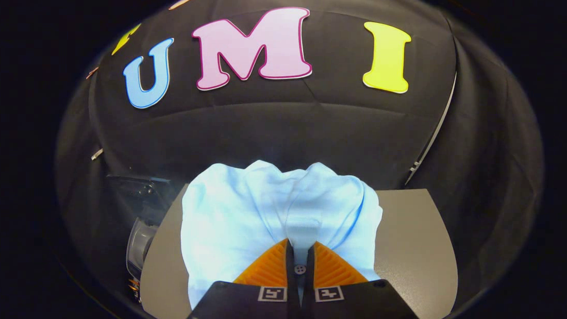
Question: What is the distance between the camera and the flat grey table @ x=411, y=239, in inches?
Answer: 4.9 in.

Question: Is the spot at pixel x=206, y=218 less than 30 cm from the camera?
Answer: yes

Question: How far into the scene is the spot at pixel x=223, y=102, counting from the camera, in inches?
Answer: Close to 18.8 in.

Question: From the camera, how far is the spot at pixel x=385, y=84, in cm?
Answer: The spot at pixel x=385, y=84 sits about 37.3 cm away.

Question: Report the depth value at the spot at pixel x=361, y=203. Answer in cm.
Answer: Its depth is about 15.0 cm.

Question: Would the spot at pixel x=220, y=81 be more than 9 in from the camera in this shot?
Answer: yes

